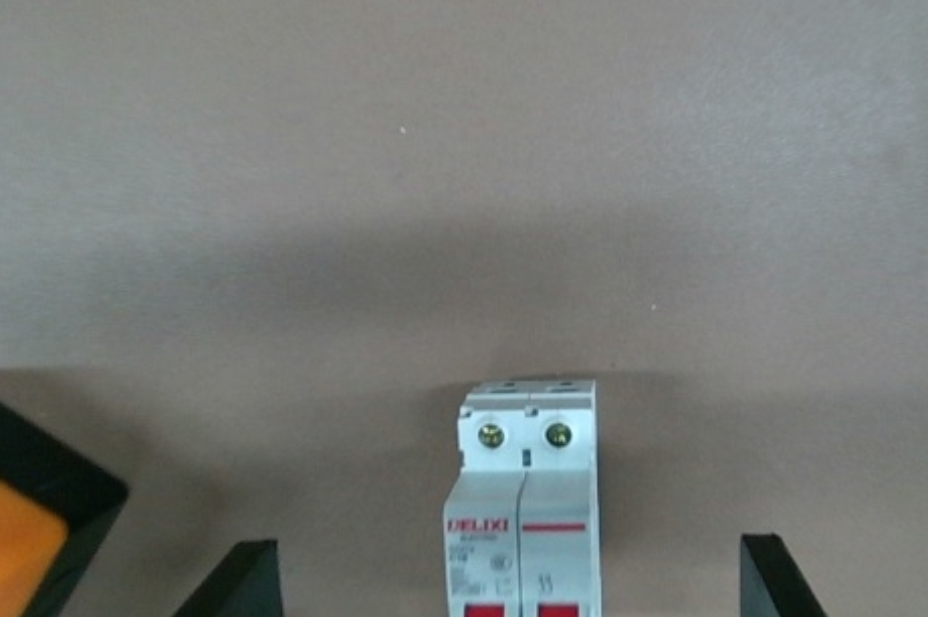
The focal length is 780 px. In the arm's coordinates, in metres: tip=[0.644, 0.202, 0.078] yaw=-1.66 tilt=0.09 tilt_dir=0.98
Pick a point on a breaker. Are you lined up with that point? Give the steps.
Breaker: pixel (523, 537)
Spot straight below the gripper: (523, 509)
Error right in the image ≈ 0.000 m
Error up in the image ≈ -0.007 m
Image right, in the arm's axes = (cos(yaw), sin(yaw)) = (cos(-1.66), sin(-1.66)) = (-0.089, -0.996)
Image up, in the arm's axes = (-sin(yaw), cos(yaw)) = (0.996, -0.089)
Move = error right · image right + error up · image up = 0.000 · (-0.089, -0.996) + (-0.007) · (0.996, -0.089) = (-0.007, 0.001) m
Target = tip + move = (0.644, 0.202) + (-0.007, 0.001) = (0.637, 0.203) m
Length of the move = √((-0.007)² + 0.001²) = 0.007 m
Lined up (within 0.02 m)? 0.007 < 0.02, so yes
